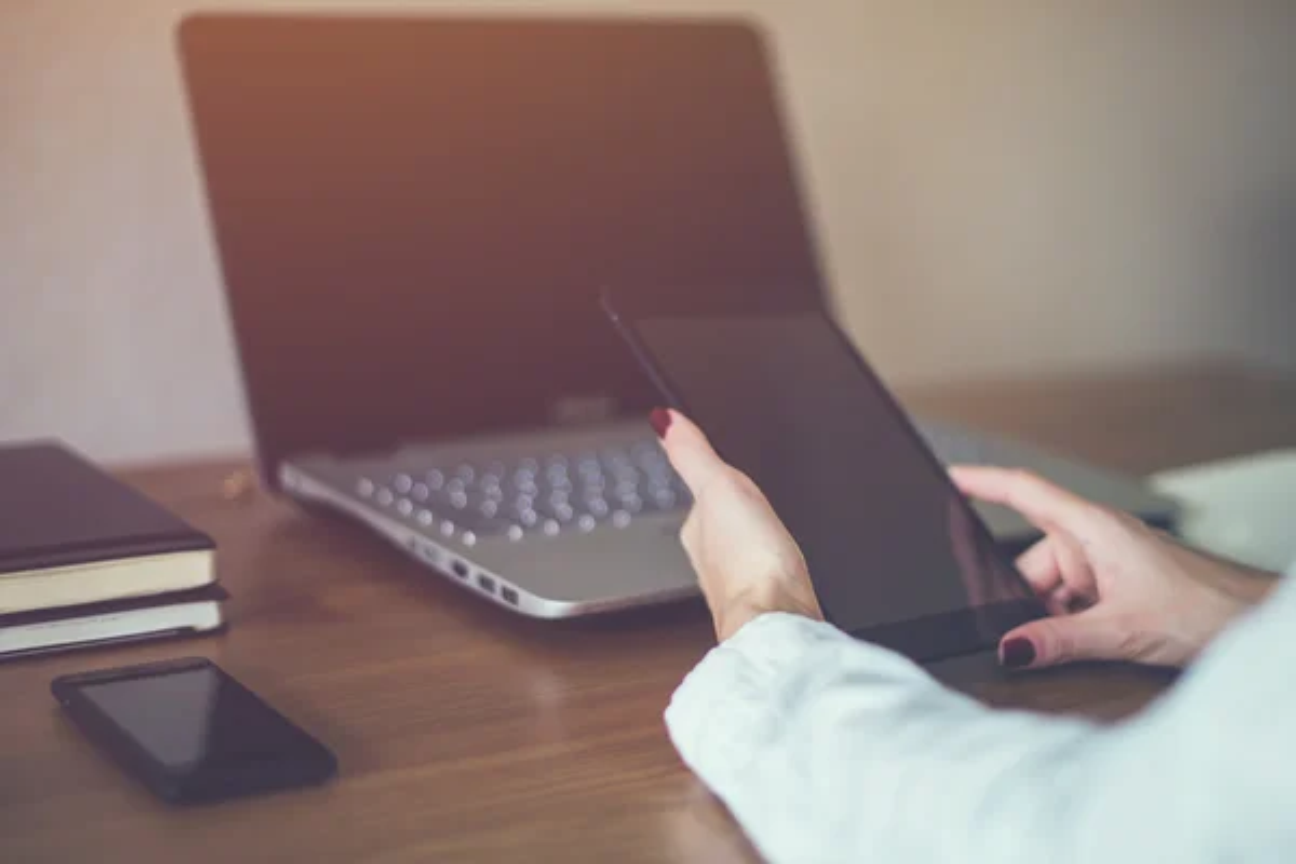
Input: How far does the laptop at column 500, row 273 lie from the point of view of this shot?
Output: 39 in
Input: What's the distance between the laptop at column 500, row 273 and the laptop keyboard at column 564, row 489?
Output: 6 in
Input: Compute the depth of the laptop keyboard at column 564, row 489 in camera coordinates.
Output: 34 in
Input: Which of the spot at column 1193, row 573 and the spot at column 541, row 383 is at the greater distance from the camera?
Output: The spot at column 541, row 383
